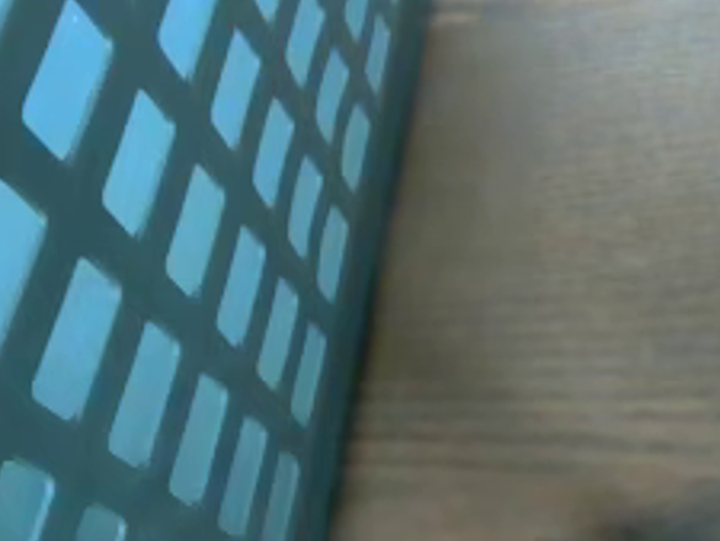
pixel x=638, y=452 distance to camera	28.0 centimeters
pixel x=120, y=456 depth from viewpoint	19.7 centimeters
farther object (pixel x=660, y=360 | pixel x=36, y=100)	pixel x=660, y=360
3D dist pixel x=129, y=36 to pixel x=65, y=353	5.9 centimeters
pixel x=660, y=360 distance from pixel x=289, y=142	12.0 centimeters
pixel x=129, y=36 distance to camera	20.0 centimeters
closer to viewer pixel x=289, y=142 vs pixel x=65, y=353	pixel x=65, y=353
